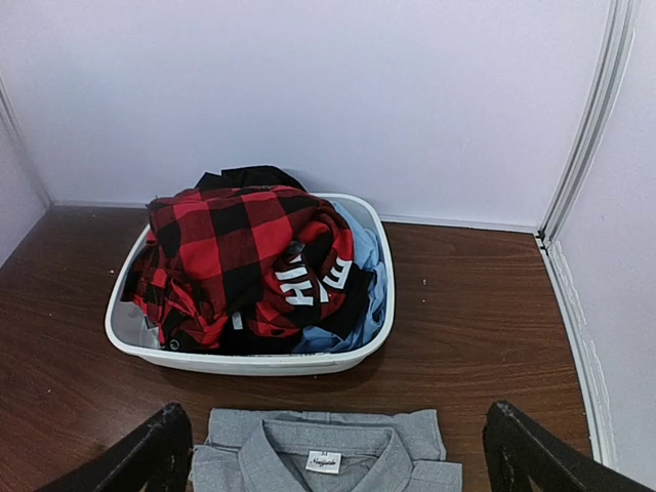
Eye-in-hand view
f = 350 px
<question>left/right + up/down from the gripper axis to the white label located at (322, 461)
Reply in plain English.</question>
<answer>The alignment correction needed for the white label located at (322, 461) in gripper coordinates is 1.2 cm to the left and 22.5 cm down.</answer>
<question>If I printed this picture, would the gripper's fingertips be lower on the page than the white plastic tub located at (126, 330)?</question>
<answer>Yes.</answer>
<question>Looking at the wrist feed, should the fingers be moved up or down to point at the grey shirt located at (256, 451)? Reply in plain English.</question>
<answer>Aiming the end effector at the grey shirt located at (256, 451) requires, in the camera image, a move down.</answer>
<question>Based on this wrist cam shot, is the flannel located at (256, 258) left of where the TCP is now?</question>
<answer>Yes</answer>
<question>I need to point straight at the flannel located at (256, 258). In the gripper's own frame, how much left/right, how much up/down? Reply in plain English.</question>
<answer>The alignment correction needed for the flannel located at (256, 258) in the tool frame is 7.6 cm to the left and 5.8 cm down.</answer>
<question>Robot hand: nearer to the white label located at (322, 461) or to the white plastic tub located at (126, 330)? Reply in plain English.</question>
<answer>Among the white label located at (322, 461) and the white plastic tub located at (126, 330), the end effector's fingertips are closer to the white label.</answer>
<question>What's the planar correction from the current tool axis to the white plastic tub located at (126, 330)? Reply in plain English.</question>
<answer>The alignment correction needed for the white plastic tub located at (126, 330) in the end effector's frame is 26.7 cm to the left and 16.8 cm down.</answer>
